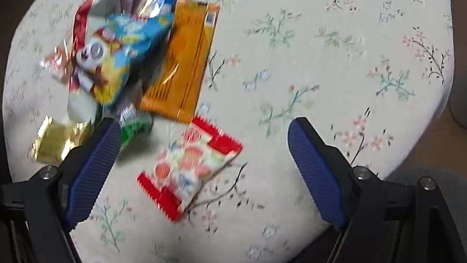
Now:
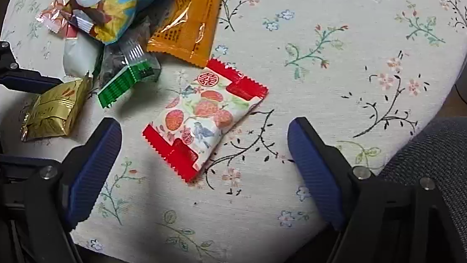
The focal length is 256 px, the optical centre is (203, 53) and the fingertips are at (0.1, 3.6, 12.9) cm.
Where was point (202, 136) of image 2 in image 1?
[185, 185]
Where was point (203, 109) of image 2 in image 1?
[187, 162]
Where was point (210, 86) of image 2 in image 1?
[194, 142]
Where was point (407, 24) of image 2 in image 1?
[378, 79]
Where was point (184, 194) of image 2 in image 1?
[170, 230]
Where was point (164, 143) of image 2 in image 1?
[154, 189]
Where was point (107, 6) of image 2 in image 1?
[104, 70]
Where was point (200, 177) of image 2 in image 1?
[183, 217]
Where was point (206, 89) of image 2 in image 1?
[189, 144]
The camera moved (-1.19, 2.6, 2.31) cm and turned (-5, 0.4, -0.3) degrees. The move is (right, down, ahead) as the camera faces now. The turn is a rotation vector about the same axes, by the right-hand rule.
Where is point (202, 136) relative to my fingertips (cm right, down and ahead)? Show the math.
Same point in image 1: (185, 185)
Lens distortion: too large to triangulate
Estimated depth ≈ 12.5 cm
Right of the camera ≈ 0.0 cm
Down from the camera ≈ 4.2 cm
Offset = (right, down, depth) − fingertips = (0.0, 4.2, 12.5) − (0.1, 3.6, 12.9) = (-0.1, 0.6, -0.4) cm
Between the fingers? yes
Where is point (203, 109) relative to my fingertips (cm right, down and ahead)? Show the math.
Same point in image 1: (187, 162)
Lens distortion: too large to triangulate
Estimated depth ≈ 13.3 cm
Right of the camera = (x − centre x) × depth / focal length = (203 − 203) × 13.3 / 256 = 0.0 cm
Down from the camera = (y − centre y) × depth / focal length = (109 − 53) × 13.3 / 256 = 2.9 cm
Offset = (right, down, depth) − fingertips = (0.0, 2.9, 13.3) − (0.1, 3.6, 12.9) = (-0.1, -0.7, 0.4) cm
Between the fingers? maybe
